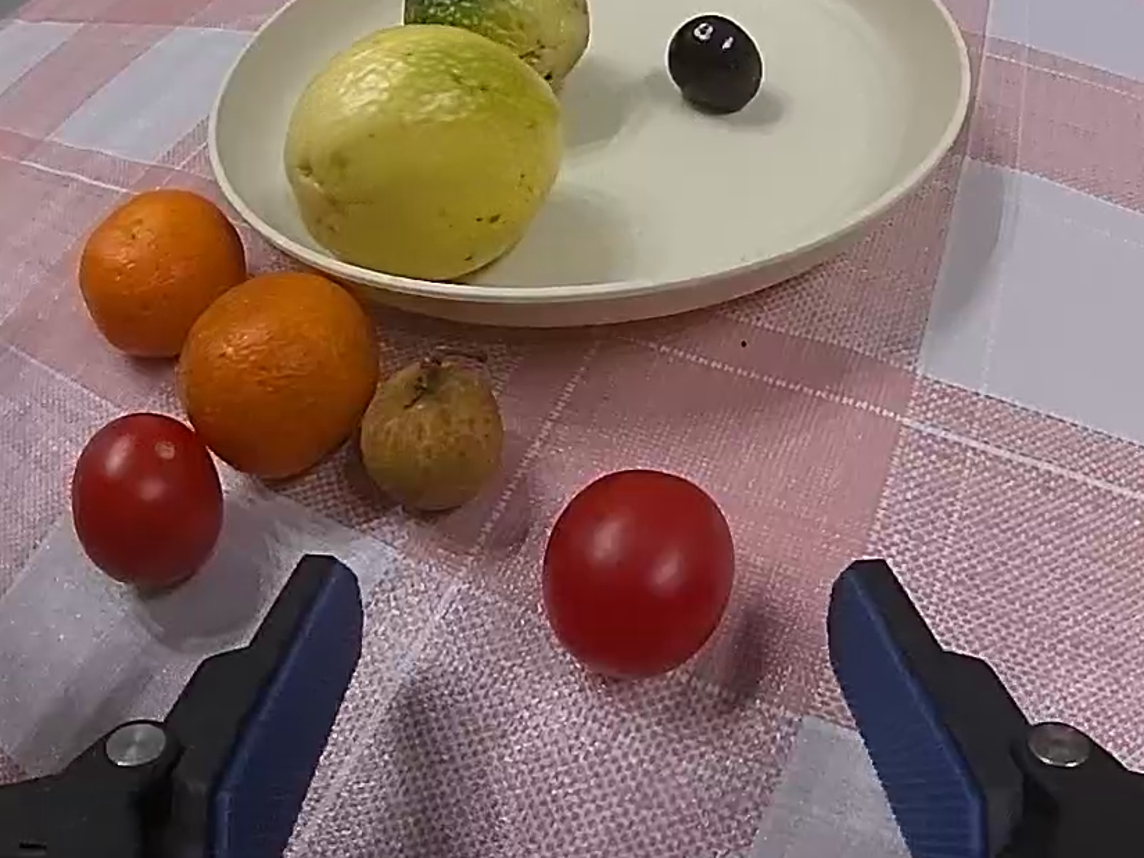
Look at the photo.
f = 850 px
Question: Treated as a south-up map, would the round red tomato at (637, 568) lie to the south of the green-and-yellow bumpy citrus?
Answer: no

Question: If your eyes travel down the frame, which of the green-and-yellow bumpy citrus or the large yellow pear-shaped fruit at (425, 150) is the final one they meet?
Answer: the large yellow pear-shaped fruit

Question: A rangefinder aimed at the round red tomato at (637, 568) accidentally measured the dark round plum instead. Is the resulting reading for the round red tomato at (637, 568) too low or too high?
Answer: too high

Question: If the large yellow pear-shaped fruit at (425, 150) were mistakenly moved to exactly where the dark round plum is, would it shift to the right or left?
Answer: right

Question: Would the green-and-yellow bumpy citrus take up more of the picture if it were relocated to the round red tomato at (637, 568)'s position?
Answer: yes

